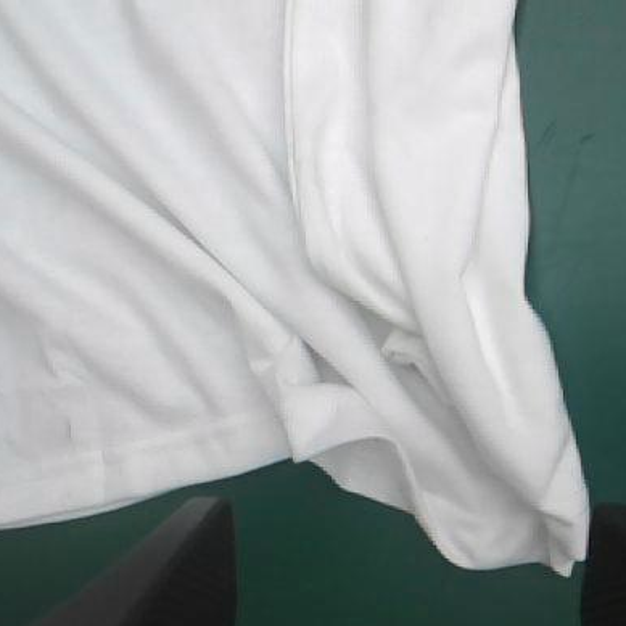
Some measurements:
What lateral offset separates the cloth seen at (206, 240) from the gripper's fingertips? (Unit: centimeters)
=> 7.4 left
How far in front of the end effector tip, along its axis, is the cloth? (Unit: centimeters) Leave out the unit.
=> 19.0
